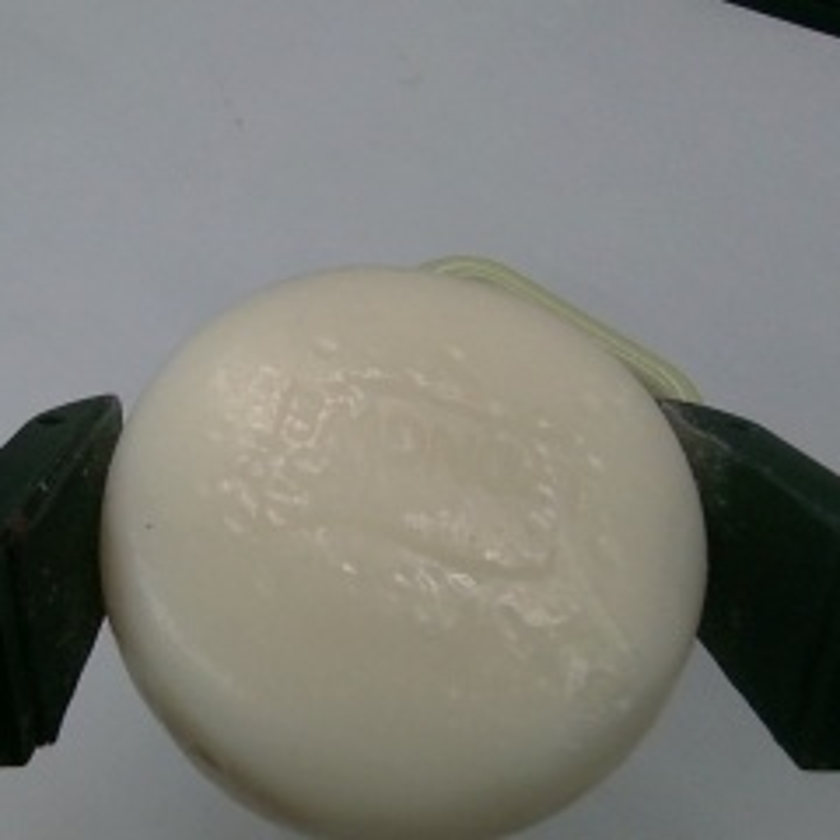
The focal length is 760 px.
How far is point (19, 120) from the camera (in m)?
0.305
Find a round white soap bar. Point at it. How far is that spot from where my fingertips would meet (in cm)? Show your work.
Where the fingertips would meet: at (381, 464), depth ≈ 11.2 cm
Round white soap bar: at (400, 551), depth ≈ 7.4 cm
Ahead = object depth - fingertip depth = 7.4 - 11.2 = -3.8 cm
Right of the fingertips ≈ -0.1 cm
Down from the fingertips ≈ 0.6 cm
Straight-line distance = √(ahead² + right² + down²) = √((-3.8)² + (-0.1)² + 0.6²) = 3.8 cm
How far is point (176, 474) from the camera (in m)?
0.080
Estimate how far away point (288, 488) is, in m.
0.077
